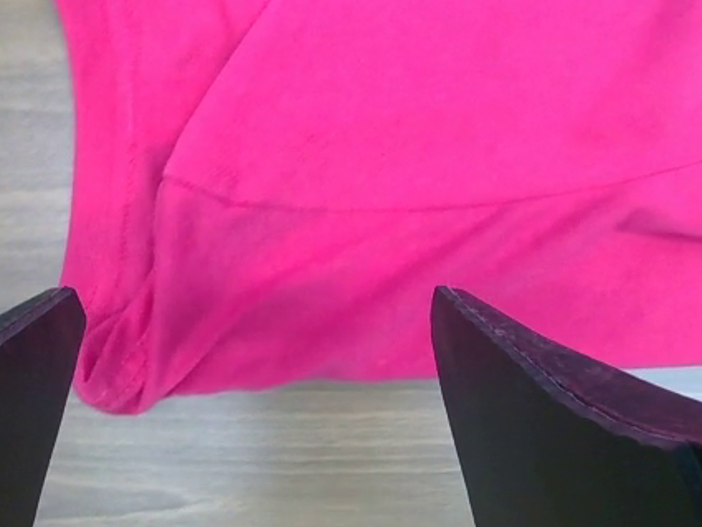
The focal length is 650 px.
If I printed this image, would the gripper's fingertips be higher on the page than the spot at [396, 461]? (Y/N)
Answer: Y
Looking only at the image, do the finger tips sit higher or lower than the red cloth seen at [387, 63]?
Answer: Lower
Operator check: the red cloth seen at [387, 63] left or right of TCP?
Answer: Right
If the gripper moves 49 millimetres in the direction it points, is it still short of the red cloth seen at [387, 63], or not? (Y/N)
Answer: Y
